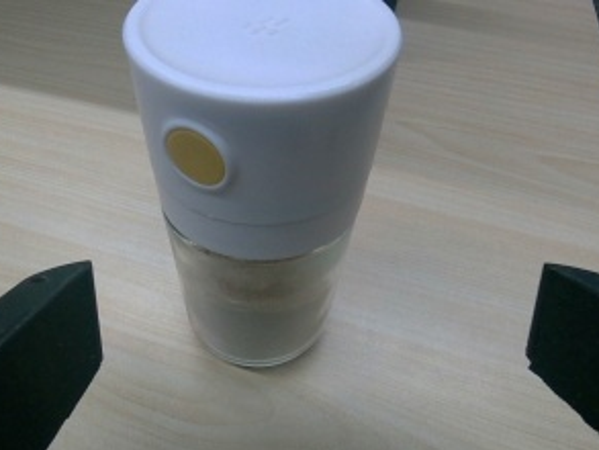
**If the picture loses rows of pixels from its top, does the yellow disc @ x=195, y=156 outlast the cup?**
yes

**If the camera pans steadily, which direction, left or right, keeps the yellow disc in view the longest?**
left

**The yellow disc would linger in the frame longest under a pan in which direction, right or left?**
left

